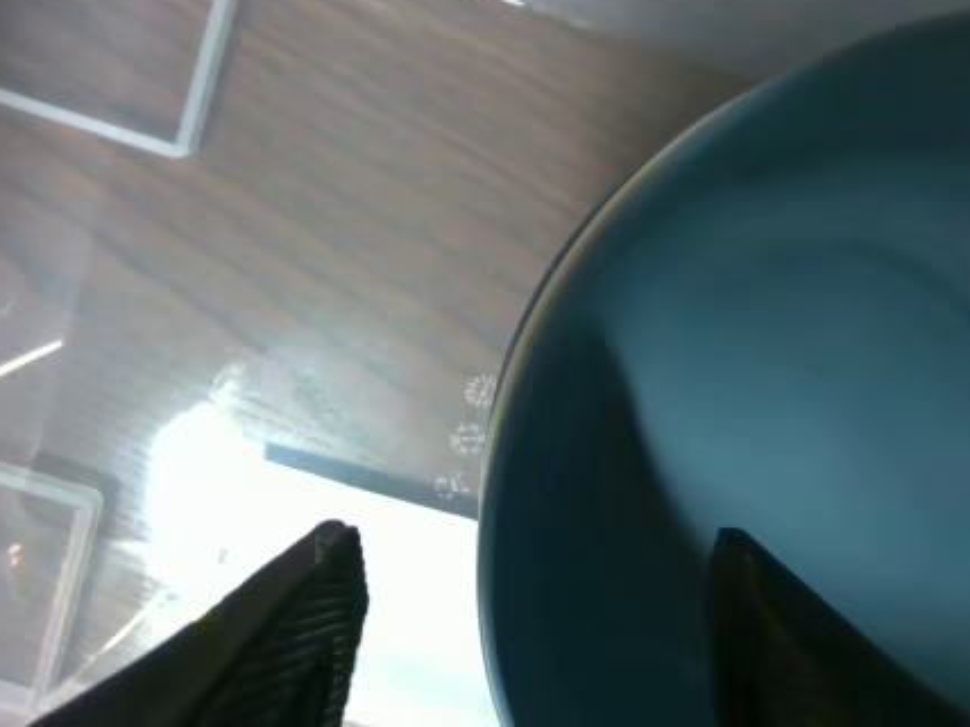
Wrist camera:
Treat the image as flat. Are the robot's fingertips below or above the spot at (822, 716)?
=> above
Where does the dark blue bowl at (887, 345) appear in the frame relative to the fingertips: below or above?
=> above
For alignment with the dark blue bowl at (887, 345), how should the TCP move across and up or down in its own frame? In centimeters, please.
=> 9.9 cm to the right; 2.0 cm down
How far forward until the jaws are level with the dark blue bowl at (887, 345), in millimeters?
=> 110 mm
